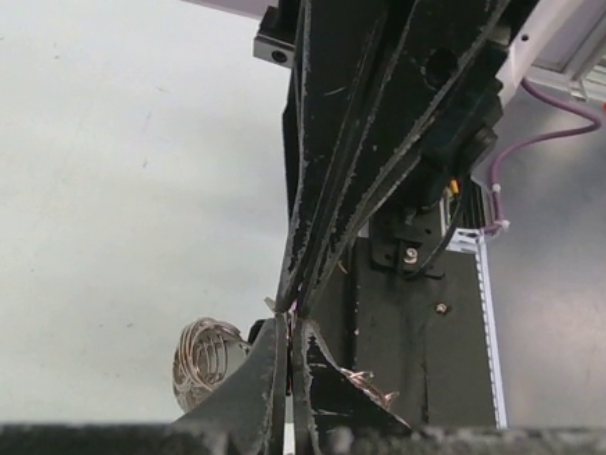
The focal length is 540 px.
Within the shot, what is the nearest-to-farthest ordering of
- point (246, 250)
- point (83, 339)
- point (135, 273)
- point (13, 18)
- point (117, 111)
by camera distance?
1. point (83, 339)
2. point (135, 273)
3. point (246, 250)
4. point (117, 111)
5. point (13, 18)

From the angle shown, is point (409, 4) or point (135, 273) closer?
point (409, 4)

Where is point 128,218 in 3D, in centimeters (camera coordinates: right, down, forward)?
(-14.8, -0.7, 45.8)

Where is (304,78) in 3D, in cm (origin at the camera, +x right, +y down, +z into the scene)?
(0.0, -3.8, 14.1)

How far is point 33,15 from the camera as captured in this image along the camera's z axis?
1.931 ft

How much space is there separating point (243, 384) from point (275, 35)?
0.15 m

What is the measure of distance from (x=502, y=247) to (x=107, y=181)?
38.0 centimetres

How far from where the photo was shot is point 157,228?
459 millimetres

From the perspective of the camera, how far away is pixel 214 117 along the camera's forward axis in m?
0.56

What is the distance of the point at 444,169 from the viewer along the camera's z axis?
0.46 meters

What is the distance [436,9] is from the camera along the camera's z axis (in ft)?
0.41

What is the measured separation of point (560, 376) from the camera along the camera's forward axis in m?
0.46

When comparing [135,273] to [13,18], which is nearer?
[135,273]

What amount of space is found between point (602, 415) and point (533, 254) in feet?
0.54

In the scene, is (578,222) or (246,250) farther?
(578,222)

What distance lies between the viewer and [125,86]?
0.55m

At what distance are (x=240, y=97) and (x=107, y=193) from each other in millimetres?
188

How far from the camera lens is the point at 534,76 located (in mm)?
746

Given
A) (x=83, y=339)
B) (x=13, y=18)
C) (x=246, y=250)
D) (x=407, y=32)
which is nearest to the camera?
(x=407, y=32)

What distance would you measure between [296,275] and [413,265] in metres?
0.35

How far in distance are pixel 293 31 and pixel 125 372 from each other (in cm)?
27.8

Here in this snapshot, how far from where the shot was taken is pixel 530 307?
501 millimetres

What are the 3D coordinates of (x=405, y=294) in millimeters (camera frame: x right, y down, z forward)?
(90, 59, 474)
